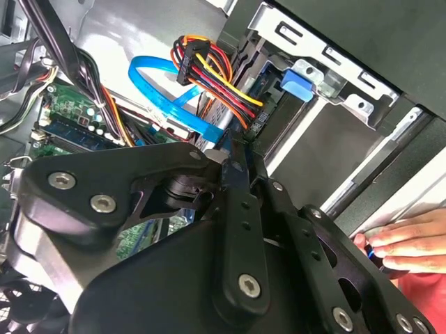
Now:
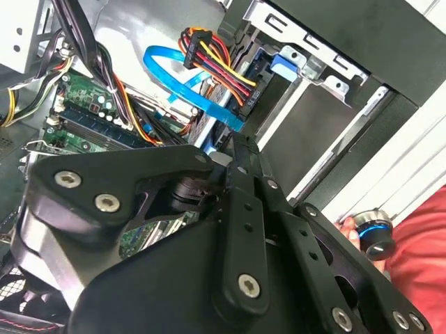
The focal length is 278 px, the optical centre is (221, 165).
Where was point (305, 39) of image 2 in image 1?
[324, 52]
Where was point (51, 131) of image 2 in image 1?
[37, 145]
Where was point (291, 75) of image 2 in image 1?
[305, 94]
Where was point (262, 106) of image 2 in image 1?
[270, 128]
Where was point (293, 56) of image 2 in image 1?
[308, 71]
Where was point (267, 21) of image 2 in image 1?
[278, 30]
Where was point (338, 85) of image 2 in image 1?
[361, 104]
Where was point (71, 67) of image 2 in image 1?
[57, 77]
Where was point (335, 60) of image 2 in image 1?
[360, 77]
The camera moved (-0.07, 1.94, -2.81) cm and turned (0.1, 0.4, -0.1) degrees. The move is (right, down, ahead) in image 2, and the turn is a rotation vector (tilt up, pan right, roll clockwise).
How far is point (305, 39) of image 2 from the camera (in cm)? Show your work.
Same point in image 1: (324, 52)
Lens distortion: small
Corrected for the turn = (324, 52) rotated by (-0.1, -0.4, 0.1) degrees = (322, 53)
Disparity in x = 322 - 305 = 17 px
Pixels from centre = 322 - 221 = 101 px
Depth = (focal length * move right - pixels from centre * move ahead) / disparity = (278 * (-0.07) - 101 * (-2.81)) / 17 = (-19.46 - (-283.81)) / 17 = 264.35 / 17 = 15.6 cm
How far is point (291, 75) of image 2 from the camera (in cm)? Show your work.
Same point in image 1: (305, 94)
Lens distortion: small
Corrected for the turn = (305, 94) rotated by (-0.1, -0.4, 0.1) degrees = (303, 95)
Disparity in y = 95 - 75 = 20 px
Pixels from centre = 95 - 165 = -70 px
Depth = (focal length * move down - pixels from centre * move ahead) / disparity = (278 * 1.94 - (-70) * (-2.81)) / 20 = (539.32 - 196.7) / 20 = 342.62 / 20 = 17.1 cm
